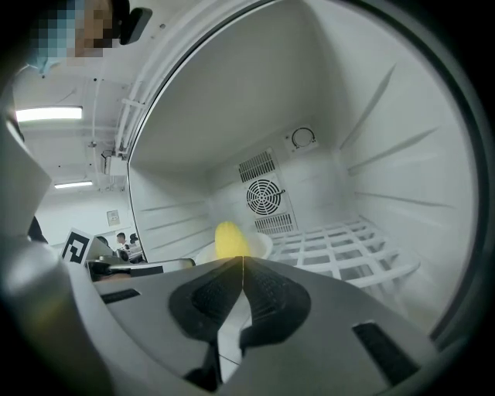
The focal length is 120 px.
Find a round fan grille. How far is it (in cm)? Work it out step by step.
Position in the image: (265, 196)
Edge pixels: (257, 214), (269, 179)
Size in the image = √((269 - 257)² + (214 - 179)²) = 37 px
Actual size ≈ 8.6 cm
Depth = focal length · actual size / size in the image = 120 · 8.6 / 37 = 27.9 cm
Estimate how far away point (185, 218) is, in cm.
26.9
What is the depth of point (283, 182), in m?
0.236
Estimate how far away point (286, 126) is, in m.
0.213
